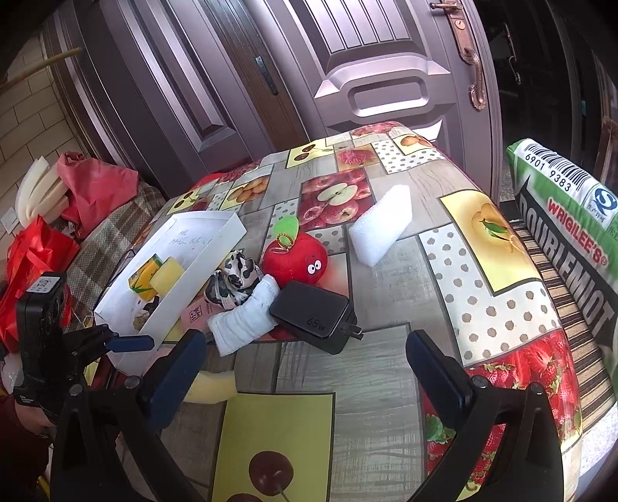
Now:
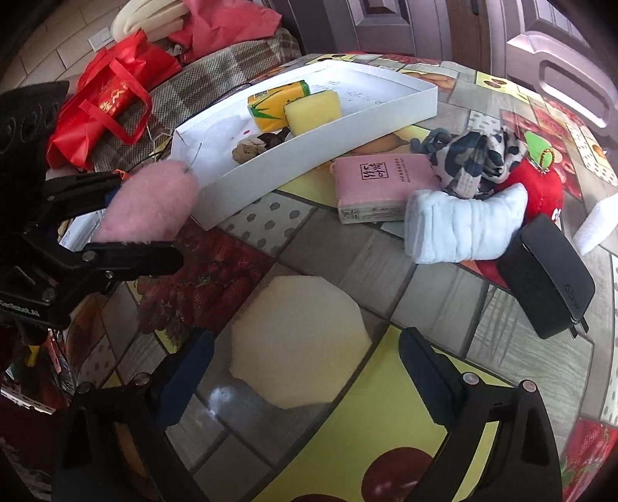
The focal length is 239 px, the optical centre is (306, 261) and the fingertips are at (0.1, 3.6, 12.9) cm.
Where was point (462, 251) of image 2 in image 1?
[243, 338]
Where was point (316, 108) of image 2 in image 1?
[166, 275]
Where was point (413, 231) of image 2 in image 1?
[216, 341]
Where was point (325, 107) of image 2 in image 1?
[172, 271]
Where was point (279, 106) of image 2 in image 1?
[147, 281]
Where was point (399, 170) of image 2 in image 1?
[207, 307]
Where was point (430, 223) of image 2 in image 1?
[217, 333]
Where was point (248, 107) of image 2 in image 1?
[131, 288]
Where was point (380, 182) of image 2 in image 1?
[198, 319]
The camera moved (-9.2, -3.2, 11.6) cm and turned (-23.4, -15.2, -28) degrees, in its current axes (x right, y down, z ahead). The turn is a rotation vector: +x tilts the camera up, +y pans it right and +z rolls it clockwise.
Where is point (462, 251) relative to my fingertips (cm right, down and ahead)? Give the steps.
In image 1: (243, 338)
Lens distortion: too large to triangulate
Depth by eye ~ 11.0 cm
Right of the camera ~ 8.6 cm
Down from the camera ~ -0.6 cm
Offset = (right, down, depth) - fingertips = (8.6, -0.6, 11.0) - (0.1, 3.6, 12.9) = (8.5, -4.2, -1.9) cm
Between the fingers? no
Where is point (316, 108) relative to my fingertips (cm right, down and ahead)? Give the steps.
In image 1: (166, 275)
Lens distortion: too large to triangulate
Depth by eye ~ 21.1 cm
Right of the camera ~ 1.1 cm
Down from the camera ~ -15.9 cm
Offset = (right, down, depth) - fingertips = (1.1, -15.9, 21.1) - (0.1, 3.6, 12.9) = (1.0, -19.5, 8.2) cm
Between the fingers? no
